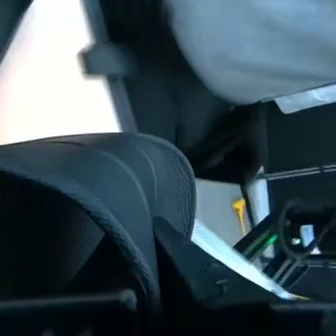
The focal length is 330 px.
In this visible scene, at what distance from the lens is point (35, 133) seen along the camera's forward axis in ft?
0.81

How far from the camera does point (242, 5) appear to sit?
0.61m

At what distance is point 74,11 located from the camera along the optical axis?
296mm

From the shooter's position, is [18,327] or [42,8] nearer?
[18,327]

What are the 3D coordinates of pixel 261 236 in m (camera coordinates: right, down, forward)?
(0.123, 0.093, 0.472)

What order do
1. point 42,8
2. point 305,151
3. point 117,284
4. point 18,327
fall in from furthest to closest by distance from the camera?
point 305,151 → point 42,8 → point 117,284 → point 18,327

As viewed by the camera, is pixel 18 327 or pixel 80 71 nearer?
pixel 18 327

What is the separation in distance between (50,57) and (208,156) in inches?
23.31

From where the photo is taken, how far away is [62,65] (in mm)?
277

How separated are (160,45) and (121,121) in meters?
0.44

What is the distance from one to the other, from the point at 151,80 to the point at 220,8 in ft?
0.59

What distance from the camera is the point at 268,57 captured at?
681 millimetres

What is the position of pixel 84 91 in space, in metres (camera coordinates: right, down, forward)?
(-0.076, -0.070, 0.291)

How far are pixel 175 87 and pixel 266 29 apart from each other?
0.20 m

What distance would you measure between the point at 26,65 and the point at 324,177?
2187 millimetres

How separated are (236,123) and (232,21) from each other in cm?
25.1

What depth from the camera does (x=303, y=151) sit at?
218.6 cm

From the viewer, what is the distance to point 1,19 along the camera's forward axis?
0.706ft

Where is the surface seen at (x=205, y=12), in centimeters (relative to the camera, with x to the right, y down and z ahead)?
(6.8, -28.9, 63.4)

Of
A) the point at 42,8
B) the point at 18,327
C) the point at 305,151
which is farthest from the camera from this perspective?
the point at 305,151

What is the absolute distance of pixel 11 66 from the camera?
23.9cm

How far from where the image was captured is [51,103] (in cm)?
26.3

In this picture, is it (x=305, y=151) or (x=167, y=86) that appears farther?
(x=305, y=151)
